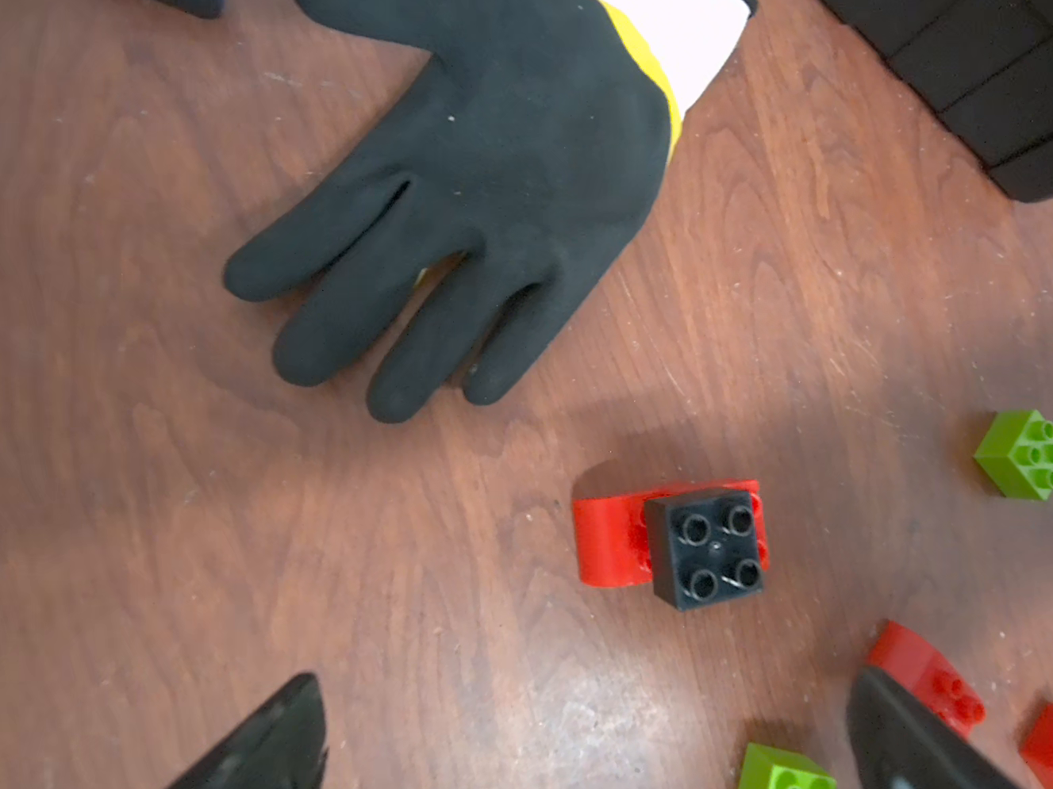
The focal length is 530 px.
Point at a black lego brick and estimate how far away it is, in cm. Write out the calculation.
Position in the image: (701, 526)
Opposite edges: (651, 556), (757, 541)
Apparent size = √((757 − 651)² + (556 − 541)²) = 107 px
Physical size ≈ 3.5 cm
Depth = focal length × physical size / apparent size = 530 × 3.5 / 107 = 17.3 cm
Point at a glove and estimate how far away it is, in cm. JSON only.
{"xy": [510, 166], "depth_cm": 21.2}
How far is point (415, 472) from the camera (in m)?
0.20
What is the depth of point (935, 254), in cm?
28.9
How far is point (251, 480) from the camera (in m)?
0.19
